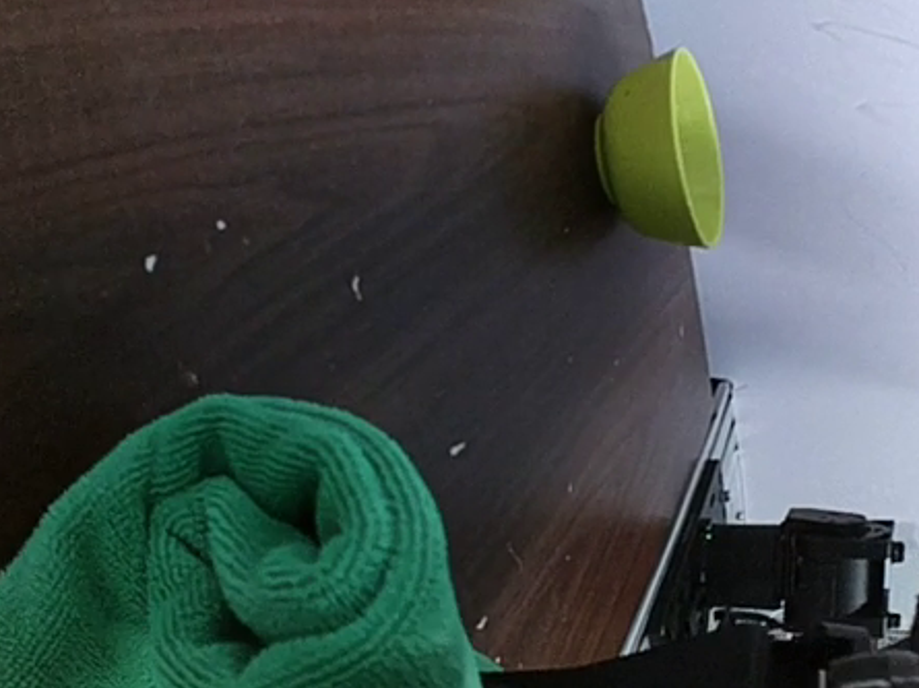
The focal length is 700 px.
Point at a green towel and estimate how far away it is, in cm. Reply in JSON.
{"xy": [219, 649], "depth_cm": 9.5}
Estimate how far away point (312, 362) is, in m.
0.169
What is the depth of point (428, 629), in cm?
9.9
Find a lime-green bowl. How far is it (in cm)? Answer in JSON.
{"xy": [655, 133], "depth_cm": 32.1}
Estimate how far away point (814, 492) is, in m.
0.686
